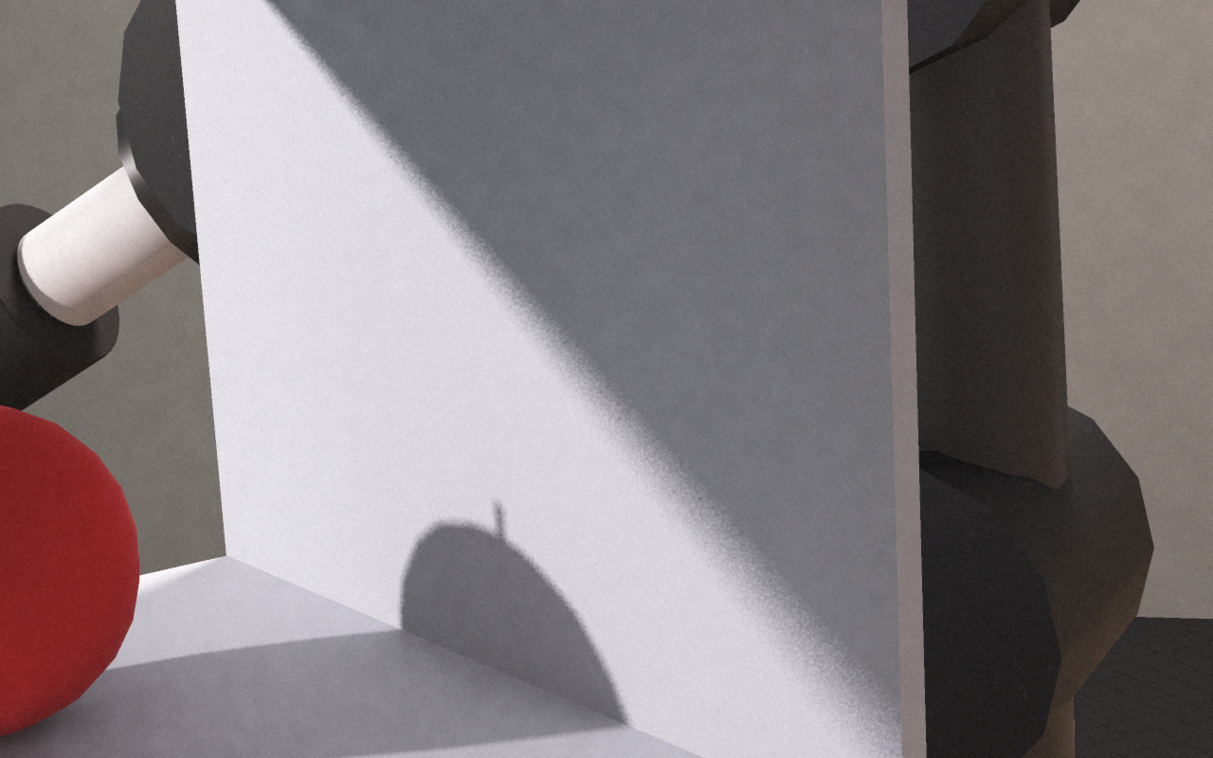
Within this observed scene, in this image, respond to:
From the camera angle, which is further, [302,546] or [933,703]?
[933,703]

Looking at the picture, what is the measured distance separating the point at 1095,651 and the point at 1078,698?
2.708m

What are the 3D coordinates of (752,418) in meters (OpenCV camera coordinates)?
(0.028, 0.007, 0.410)

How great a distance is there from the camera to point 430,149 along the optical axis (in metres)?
0.488

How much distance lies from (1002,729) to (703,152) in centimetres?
26.1

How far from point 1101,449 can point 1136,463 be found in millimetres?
2984

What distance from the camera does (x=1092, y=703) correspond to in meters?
3.240

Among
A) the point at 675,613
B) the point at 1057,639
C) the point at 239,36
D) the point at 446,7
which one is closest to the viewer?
the point at 675,613

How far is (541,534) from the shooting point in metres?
0.477

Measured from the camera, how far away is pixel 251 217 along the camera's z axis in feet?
1.854

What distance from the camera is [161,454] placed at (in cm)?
403.3

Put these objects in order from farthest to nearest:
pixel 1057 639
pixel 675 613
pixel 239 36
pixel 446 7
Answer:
1. pixel 1057 639
2. pixel 239 36
3. pixel 446 7
4. pixel 675 613

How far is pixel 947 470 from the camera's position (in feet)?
2.000

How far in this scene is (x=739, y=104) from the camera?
39.9 centimetres

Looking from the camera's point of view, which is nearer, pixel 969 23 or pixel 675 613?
pixel 675 613

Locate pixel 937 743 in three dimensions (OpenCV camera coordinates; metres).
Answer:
(0.095, 0.104, 0.618)

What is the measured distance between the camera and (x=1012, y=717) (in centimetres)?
60.6

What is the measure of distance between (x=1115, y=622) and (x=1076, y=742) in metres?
2.519

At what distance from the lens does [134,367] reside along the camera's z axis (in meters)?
4.010

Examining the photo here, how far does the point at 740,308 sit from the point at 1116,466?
1.021 ft

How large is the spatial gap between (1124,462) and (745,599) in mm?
304

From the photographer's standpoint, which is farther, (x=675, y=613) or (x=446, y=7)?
(x=446, y=7)

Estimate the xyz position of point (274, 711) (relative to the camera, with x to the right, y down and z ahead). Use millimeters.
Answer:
(-74, 74, 482)
